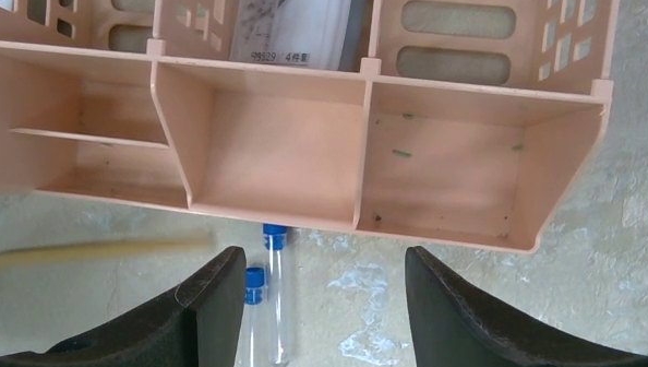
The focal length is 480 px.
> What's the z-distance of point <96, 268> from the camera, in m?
0.28 metres
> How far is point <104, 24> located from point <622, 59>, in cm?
28 centimetres
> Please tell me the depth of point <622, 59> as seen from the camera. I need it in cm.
24 centimetres
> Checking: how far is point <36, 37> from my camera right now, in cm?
23 centimetres
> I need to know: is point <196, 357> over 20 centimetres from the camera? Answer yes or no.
No
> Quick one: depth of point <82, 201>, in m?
0.28 metres
